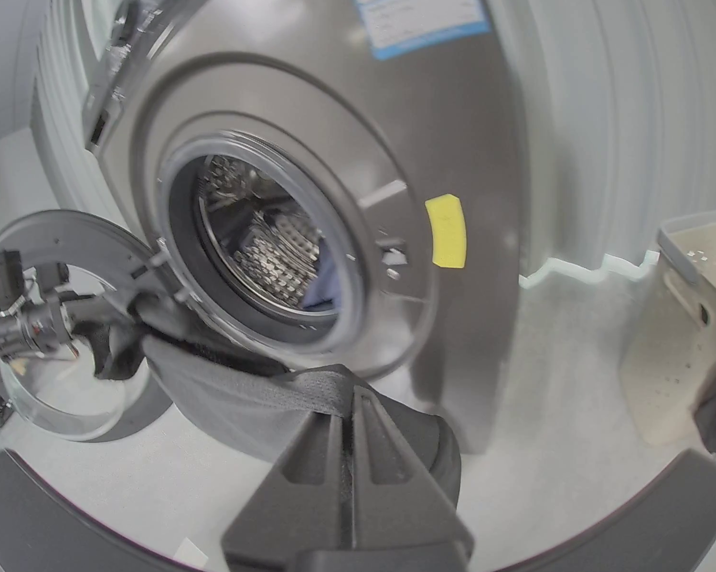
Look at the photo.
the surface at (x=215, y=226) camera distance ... 15.6 inches
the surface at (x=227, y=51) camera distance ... 4.9 inches
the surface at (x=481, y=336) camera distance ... 8.6 inches
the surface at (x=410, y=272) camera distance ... 8.2 inches
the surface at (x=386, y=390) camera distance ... 13.0 inches
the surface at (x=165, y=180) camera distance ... 9.4 inches
